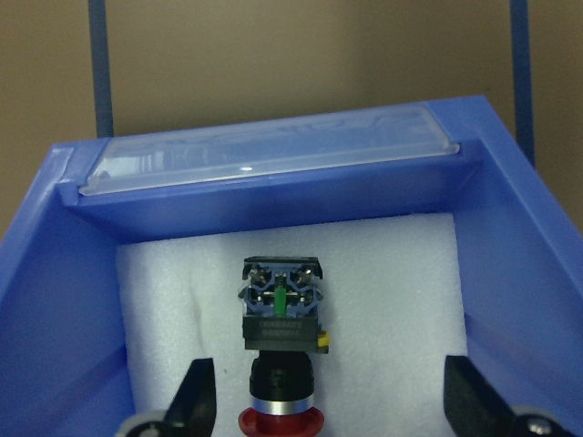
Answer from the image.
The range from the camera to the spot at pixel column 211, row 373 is 14 centimeters.
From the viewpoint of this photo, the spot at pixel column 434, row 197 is 20 centimeters away.
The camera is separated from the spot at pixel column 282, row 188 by 18 centimeters.
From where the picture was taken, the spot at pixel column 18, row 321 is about 15 centimeters away.
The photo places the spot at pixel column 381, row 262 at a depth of 21 centimeters.
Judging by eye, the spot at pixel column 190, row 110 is 24 centimeters from the camera.
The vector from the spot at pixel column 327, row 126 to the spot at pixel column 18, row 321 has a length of 14 centimeters.
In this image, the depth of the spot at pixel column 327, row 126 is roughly 19 centimeters.
